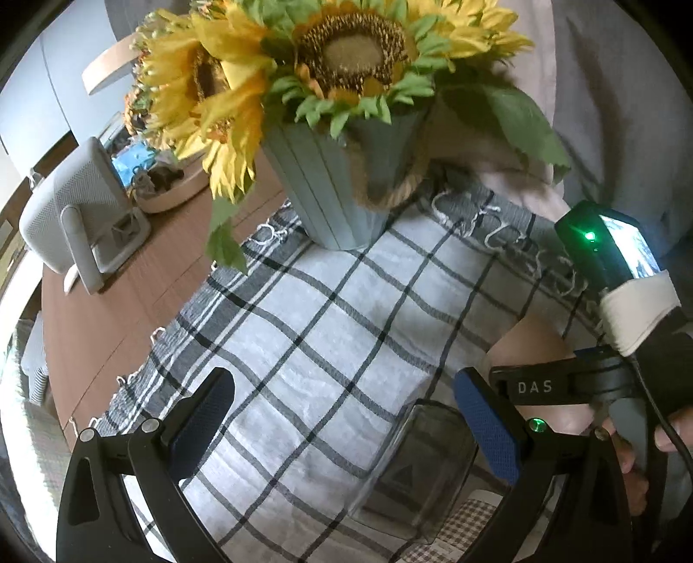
[request] Please determine whether point (382, 418) is closer to the camera than point (412, 245). (Y/N)
[reply] Y.
[request] Please report the distance between the lens and point (212, 405). Answer in centimeters.
[reply] 8.2 centimetres.
[request] Which is further into the scene, point (133, 231) or point (296, 270)?
[reply] Point (133, 231).
[request] What's the distance to point (329, 376) from the camera position (centimeters)?
[reply] 21.3 centimetres.
[request] the camera and point (377, 254) more than 12 centimetres apart? (Y/N)
[reply] Y.
